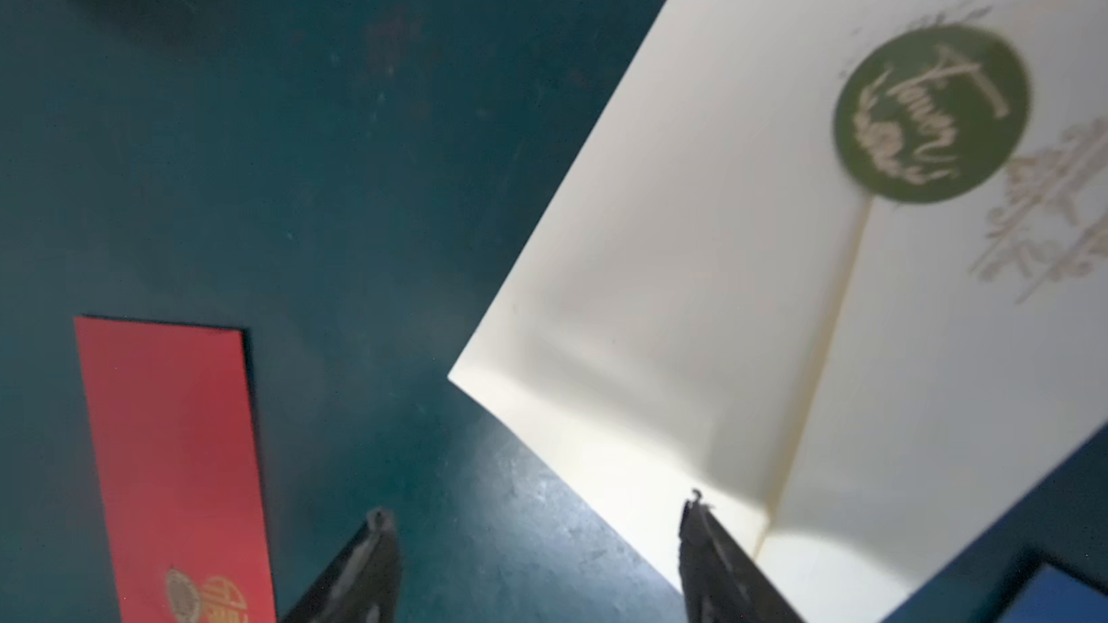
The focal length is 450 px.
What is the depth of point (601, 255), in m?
0.110
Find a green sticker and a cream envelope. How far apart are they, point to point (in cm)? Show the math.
Green sticker: pixel (931, 115), depth ≈ 8.3 cm
Cream envelope: pixel (746, 305), depth ≈ 9.9 cm
Gap across the image ≈ 4.3 cm
Depth gap = 9.9 − 8.3 = 1.6 cm
Total distance = √(gap across the image² + depth gap²) = √(4.3² + 1.6²) = 4.6 cm
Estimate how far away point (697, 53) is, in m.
0.097
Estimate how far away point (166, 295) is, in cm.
17.9
